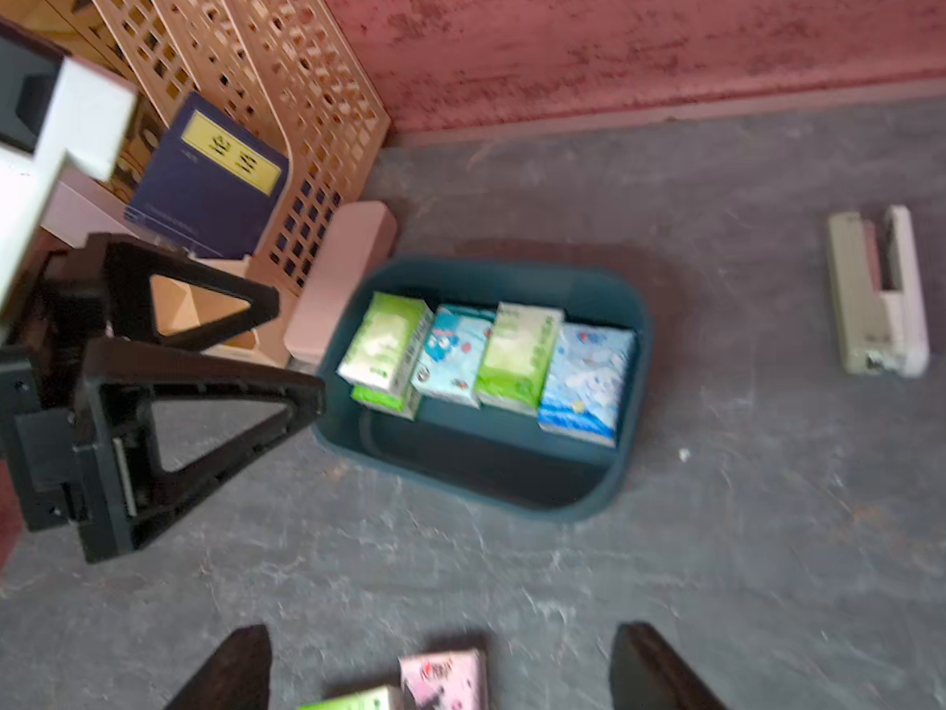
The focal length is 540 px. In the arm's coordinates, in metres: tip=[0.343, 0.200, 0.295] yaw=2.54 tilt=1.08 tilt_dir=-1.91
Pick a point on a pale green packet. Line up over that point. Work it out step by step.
Pale green packet: pixel (520, 351)
Going straight down, the gripper lands at: (640, 696)
Error right in the picture ≈ -0.044 m
Error up in the picture ≈ 0.205 m
Picture right, in the arm's axes = (cos(yaw), sin(yaw)) = (cos(2.54), sin(2.54)) = (-0.824, 0.566)
Picture up, in the arm's axes = (-sin(yaw), cos(yaw)) = (-0.566, -0.824)
Move = error right · picture right + error up · picture up = -0.044 · (-0.824, 0.566) + 0.205 · (-0.566, -0.824) = (-0.080, -0.194) m
Goal = tip + move = (0.343, 0.200) + (-0.080, -0.194) = (0.263, 0.006) m
Distance to move = √((-0.080)² + (-0.194)²) = 0.210 m
Lined up already (within 0.02 m)? 0.210 ≥ 0.02, so no
